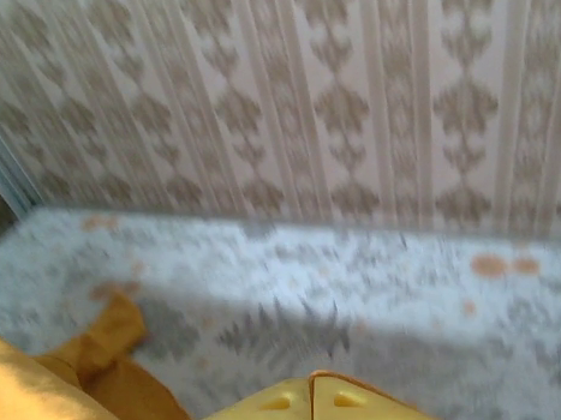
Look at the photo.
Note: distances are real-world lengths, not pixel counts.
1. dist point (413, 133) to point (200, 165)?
32.1 centimeters
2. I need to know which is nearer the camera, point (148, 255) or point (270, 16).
Point (270, 16)
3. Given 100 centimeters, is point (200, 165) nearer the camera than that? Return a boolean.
True
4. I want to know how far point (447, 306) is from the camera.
49.8 centimeters
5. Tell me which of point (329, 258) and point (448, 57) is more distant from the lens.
Point (329, 258)
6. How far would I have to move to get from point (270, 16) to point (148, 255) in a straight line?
37.2 centimeters
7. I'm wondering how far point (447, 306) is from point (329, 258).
16.0 centimeters
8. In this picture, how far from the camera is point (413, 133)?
54.7 centimeters
